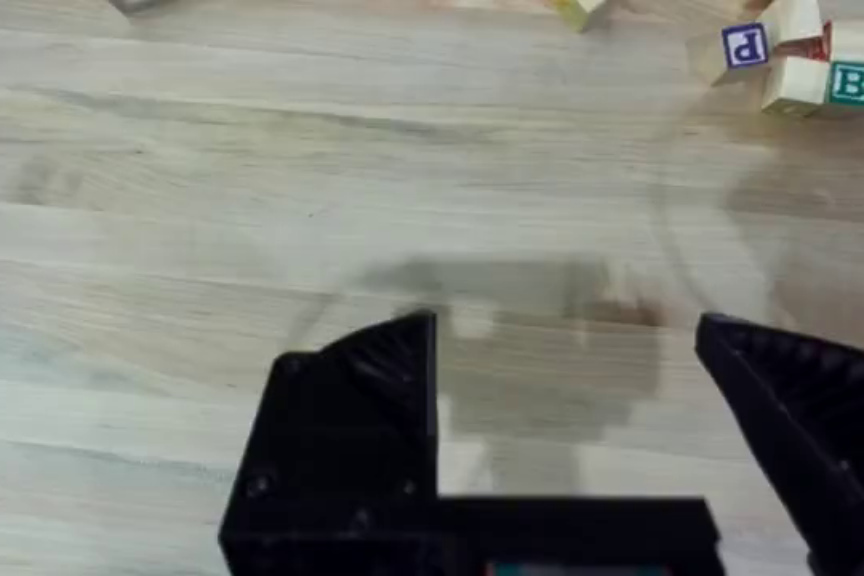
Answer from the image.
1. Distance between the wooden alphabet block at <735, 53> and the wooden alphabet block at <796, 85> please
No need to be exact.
5 cm
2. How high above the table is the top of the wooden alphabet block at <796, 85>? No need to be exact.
3 cm
